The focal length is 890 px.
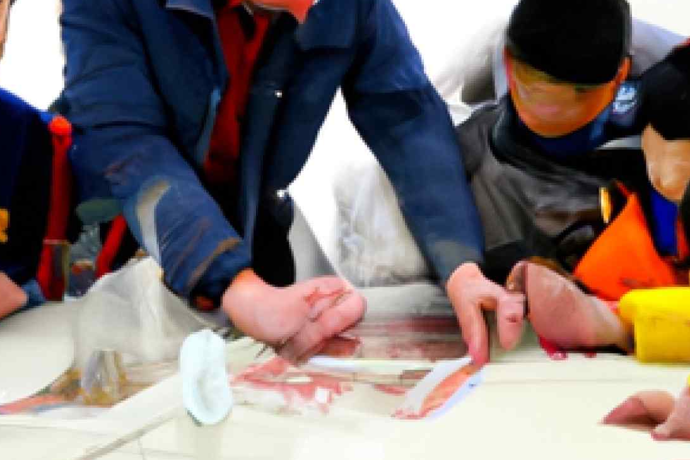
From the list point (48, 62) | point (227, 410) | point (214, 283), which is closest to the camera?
point (227, 410)

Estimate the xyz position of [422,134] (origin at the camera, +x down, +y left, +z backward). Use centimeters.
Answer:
(-10, -8, -95)

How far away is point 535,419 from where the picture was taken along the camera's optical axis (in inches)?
25.3

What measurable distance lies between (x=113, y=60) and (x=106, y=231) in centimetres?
29

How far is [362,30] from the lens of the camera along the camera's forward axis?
0.91m

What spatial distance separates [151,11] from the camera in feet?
2.68

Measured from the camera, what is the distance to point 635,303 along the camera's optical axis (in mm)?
772

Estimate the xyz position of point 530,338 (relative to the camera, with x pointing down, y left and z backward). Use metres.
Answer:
(0.11, -0.18, -0.85)

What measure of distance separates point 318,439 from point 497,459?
4.9 inches

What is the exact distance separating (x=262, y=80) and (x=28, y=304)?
0.40 meters

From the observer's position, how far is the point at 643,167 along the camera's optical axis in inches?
33.7

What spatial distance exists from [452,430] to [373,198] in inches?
17.1

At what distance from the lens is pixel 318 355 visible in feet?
2.62

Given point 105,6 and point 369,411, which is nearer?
point 369,411

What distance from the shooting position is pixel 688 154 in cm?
74

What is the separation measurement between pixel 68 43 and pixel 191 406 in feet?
1.42

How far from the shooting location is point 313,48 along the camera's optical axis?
874 millimetres

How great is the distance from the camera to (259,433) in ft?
2.07

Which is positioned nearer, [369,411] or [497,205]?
[369,411]

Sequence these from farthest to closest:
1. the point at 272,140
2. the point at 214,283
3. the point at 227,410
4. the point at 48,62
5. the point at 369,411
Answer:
the point at 48,62 → the point at 272,140 → the point at 214,283 → the point at 369,411 → the point at 227,410

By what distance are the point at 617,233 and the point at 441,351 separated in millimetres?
208

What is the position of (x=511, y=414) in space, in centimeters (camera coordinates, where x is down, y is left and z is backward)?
(14, -12, -66)

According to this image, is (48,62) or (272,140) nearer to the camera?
(272,140)
